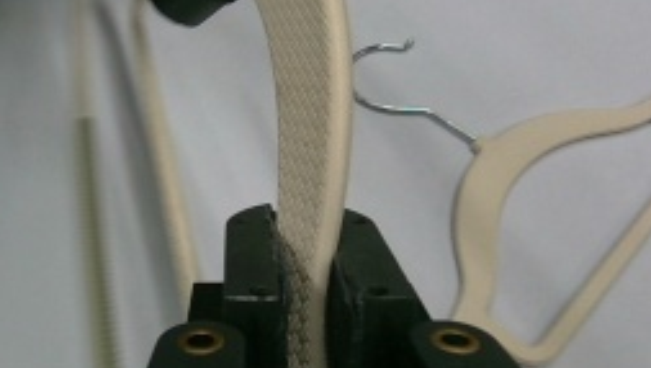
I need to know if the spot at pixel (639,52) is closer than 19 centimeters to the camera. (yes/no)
No.
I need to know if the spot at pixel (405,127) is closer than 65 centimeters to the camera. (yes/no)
Yes.
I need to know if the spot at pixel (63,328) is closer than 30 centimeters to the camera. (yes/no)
Yes.
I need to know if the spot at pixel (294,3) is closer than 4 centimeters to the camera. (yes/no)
No.
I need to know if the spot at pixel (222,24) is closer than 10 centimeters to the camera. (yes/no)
No.
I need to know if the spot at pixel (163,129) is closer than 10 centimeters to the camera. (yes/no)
No.
